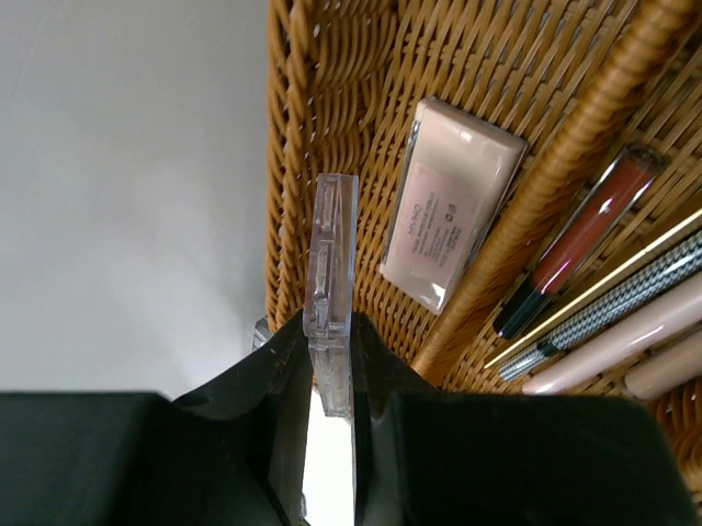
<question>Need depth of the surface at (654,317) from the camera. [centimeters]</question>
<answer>15.4 cm</answer>
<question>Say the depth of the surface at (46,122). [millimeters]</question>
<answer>187 mm</answer>
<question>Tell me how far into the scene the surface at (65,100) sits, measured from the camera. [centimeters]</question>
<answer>18.7 cm</answer>
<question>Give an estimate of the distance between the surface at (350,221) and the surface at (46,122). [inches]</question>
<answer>6.2 in</answer>
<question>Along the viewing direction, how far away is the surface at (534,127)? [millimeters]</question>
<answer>159 mm</answer>
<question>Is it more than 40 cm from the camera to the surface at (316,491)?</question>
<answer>yes</answer>
